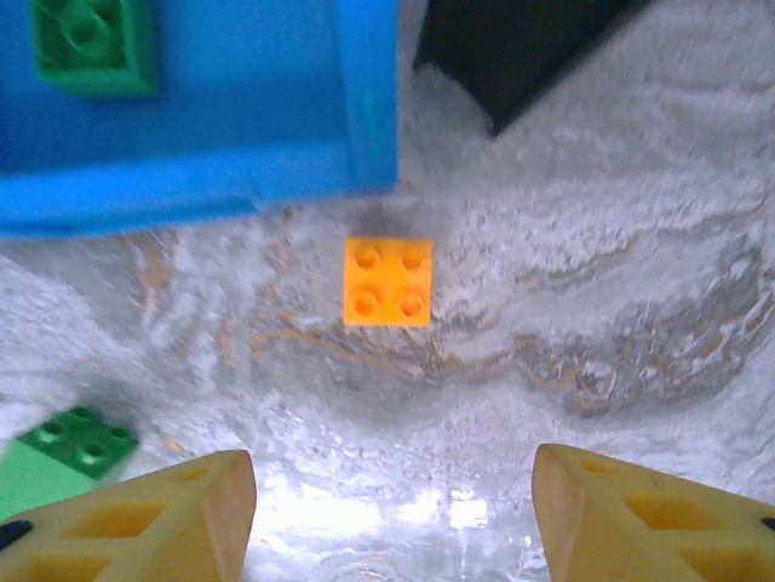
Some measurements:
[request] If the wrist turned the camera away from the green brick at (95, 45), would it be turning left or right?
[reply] right
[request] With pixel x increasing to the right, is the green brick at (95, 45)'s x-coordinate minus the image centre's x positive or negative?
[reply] negative
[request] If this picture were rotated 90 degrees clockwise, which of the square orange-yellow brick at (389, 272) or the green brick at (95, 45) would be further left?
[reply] the square orange-yellow brick
